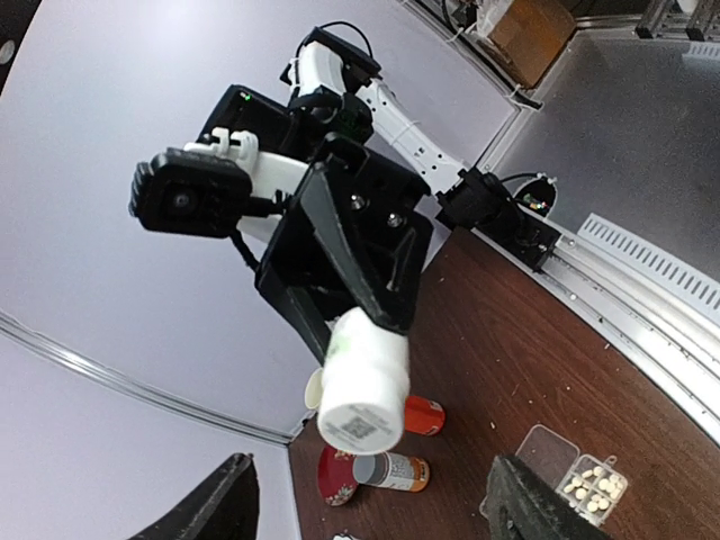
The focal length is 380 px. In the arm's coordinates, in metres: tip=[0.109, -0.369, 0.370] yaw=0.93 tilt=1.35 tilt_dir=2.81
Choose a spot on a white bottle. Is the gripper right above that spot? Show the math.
White bottle: at (366, 374)
Going straight down, the gripper lands at: (674, 491)
Offset right in the picture ≈ 0.004 m
Offset up in the picture ≈ 0.029 m
Picture right, in the arm's axes = (cos(yaw), sin(yaw)) = (cos(0.93), sin(0.93)) = (0.598, 0.802)
Picture up, in the arm's axes = (-sin(yaw), cos(yaw)) = (-0.802, 0.598)
Move = offset right × picture right + offset up × picture up = 0.004 × (0.598, 0.802) + 0.029 × (-0.802, 0.598) = (-0.021, 0.021) m
Goal = tip + move = (0.109, -0.369) + (-0.021, 0.021) = (0.088, -0.348) m
Length of the move = √((-0.021)² + 0.021²) = 0.030 m
Lined up (within 0.02 m)? 0.030 ≥ 0.02, so no
